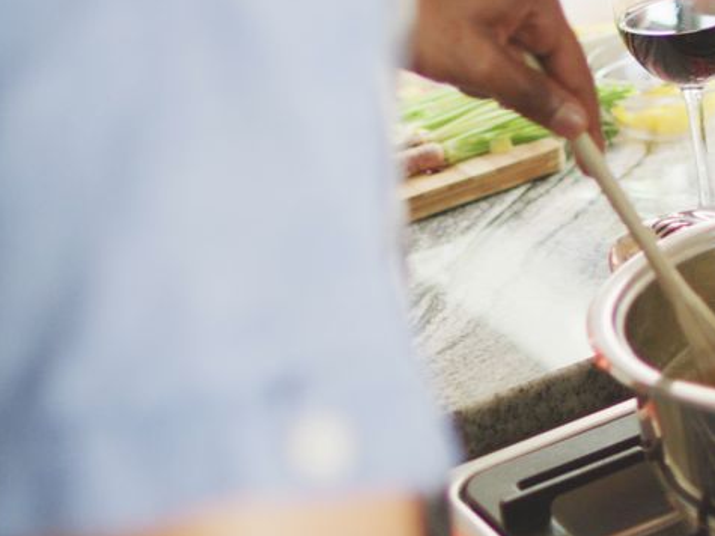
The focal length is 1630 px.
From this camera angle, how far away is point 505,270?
1.24 meters

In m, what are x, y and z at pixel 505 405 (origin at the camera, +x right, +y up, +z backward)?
(0.10, -0.09, -1.05)

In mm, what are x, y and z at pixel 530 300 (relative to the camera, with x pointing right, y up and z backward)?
(126, -24, -1178)

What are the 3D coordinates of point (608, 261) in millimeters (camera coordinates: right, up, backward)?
(188, 5, -1205)

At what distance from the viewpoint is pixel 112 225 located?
364mm

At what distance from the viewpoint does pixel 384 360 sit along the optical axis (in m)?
0.39

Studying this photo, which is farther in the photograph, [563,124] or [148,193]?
[563,124]

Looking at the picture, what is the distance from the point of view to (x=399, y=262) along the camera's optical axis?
2.06 feet

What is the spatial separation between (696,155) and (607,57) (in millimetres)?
334

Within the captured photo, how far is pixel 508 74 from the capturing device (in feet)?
3.03

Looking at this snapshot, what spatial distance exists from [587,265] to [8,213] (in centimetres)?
88

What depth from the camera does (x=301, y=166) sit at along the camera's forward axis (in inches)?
14.9

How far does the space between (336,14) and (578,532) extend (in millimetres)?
597

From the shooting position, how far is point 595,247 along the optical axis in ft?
4.06

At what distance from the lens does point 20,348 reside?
0.37m

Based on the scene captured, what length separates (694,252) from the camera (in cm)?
91

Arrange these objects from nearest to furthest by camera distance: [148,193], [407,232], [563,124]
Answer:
[148,193] → [563,124] → [407,232]

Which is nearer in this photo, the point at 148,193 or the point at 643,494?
the point at 148,193

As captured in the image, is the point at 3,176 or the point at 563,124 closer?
the point at 3,176

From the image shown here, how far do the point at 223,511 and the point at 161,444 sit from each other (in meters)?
0.02

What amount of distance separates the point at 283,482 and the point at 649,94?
1.13 m

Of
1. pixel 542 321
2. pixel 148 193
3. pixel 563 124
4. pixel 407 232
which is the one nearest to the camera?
pixel 148 193

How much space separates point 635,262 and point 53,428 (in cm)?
54
